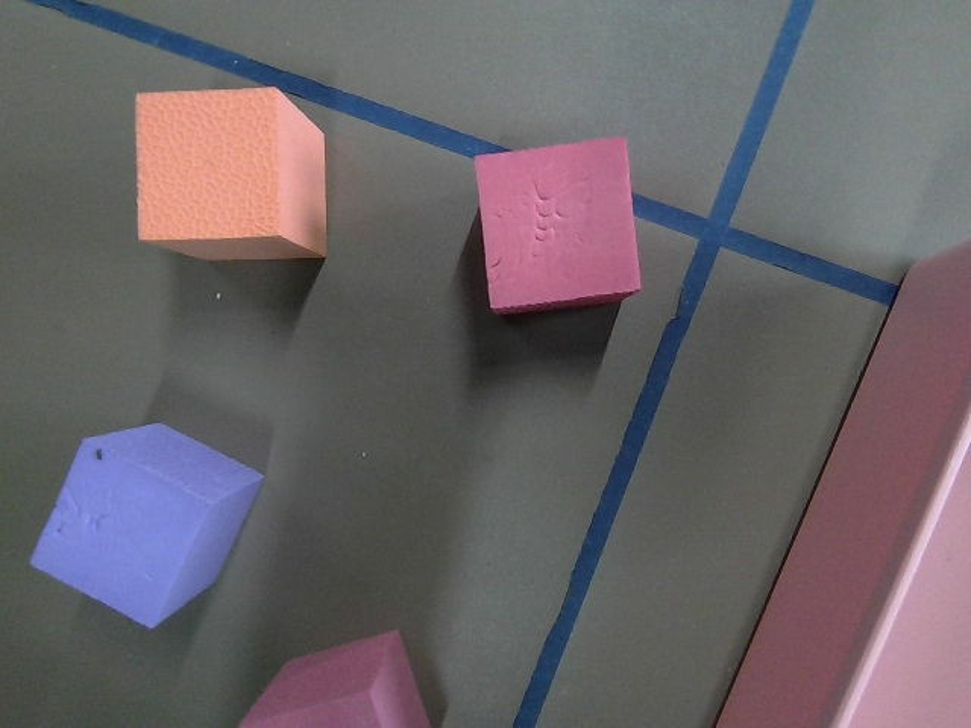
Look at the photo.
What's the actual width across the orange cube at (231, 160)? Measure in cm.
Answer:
7.9 centimeters
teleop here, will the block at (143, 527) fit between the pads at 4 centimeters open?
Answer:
no
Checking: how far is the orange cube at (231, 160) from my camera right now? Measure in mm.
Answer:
283 millimeters
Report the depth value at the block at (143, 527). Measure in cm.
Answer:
28.9 centimeters
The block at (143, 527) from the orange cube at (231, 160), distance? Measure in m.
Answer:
0.155 meters
